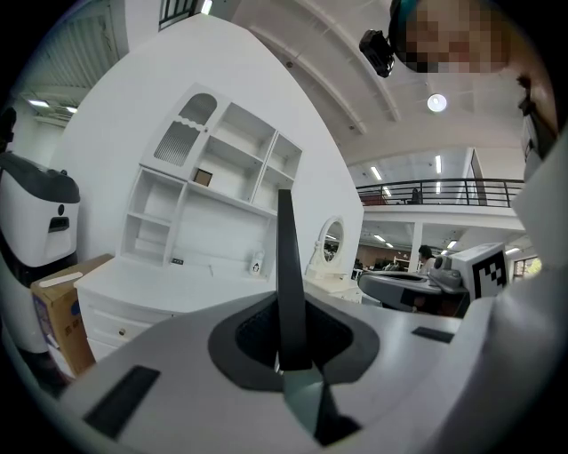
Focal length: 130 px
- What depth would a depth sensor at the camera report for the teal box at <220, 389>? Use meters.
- not visible
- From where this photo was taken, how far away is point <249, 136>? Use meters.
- about 1.007 metres
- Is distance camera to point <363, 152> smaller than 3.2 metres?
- no
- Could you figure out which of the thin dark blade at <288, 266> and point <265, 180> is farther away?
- point <265, 180>
